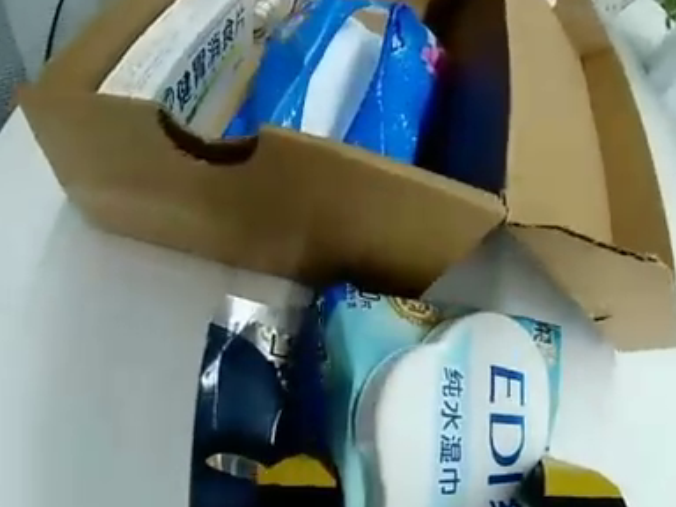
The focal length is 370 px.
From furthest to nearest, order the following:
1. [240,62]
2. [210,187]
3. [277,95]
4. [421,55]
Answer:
[240,62], [421,55], [277,95], [210,187]

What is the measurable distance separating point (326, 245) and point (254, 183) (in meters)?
0.033

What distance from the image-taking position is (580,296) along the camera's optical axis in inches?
4.17

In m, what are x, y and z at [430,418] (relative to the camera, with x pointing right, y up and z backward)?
(0.022, -0.041, -0.085)

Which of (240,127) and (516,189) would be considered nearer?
(516,189)

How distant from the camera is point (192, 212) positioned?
0.118 metres

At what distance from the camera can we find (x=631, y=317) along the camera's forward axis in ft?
0.358

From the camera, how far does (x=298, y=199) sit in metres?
0.098

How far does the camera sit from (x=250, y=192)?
100mm

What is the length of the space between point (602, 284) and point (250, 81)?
0.205 m

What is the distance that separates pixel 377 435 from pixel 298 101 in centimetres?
10.2

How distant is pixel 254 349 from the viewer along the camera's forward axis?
14.3 cm

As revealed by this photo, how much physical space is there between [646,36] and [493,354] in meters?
0.856

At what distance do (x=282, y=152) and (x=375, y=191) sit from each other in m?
0.024

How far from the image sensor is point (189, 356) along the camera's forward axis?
142mm

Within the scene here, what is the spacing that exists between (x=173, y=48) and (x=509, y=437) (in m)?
0.180

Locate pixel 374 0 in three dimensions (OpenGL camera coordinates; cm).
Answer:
(0.9, 12.8, -15.8)

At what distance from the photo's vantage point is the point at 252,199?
0.337ft

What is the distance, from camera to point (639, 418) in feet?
0.524

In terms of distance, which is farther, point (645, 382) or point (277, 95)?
point (645, 382)

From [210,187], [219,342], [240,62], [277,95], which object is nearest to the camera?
[210,187]

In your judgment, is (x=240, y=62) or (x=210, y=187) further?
(x=240, y=62)

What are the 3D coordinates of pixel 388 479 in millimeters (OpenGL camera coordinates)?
(9, -51, -73)
